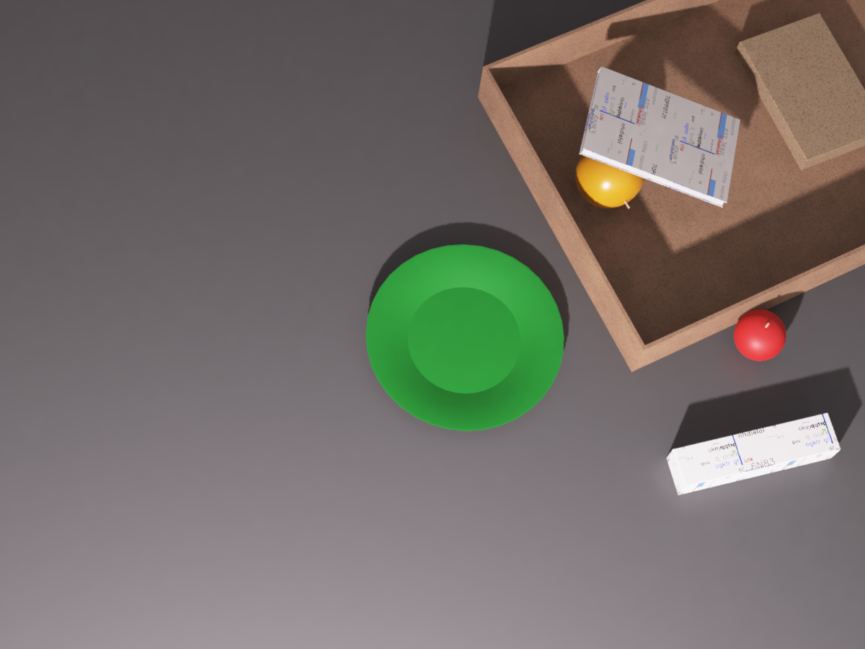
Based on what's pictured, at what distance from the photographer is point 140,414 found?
1.761 m

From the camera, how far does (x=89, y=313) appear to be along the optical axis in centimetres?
180.0

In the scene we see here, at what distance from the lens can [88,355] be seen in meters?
1.782

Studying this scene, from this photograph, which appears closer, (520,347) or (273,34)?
(520,347)

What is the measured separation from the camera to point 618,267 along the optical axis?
185.7 cm

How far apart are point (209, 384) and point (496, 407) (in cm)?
33.1

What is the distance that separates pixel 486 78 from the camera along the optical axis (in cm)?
186.8

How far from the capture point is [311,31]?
1.950m

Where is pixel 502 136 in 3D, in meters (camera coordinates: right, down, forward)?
(0.086, -0.231, 1.902)

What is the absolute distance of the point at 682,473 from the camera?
1732 mm

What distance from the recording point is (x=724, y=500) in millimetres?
1765

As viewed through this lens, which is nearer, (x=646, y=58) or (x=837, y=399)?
(x=837, y=399)

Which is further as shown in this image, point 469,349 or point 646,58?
point 646,58

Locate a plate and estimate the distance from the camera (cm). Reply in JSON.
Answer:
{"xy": [465, 337], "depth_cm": 181.2}

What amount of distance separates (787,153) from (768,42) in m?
0.145

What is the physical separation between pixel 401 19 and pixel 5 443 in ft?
2.358

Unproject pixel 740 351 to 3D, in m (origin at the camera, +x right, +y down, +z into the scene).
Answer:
(0.360, 0.032, 1.808)

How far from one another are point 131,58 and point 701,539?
90.4 centimetres
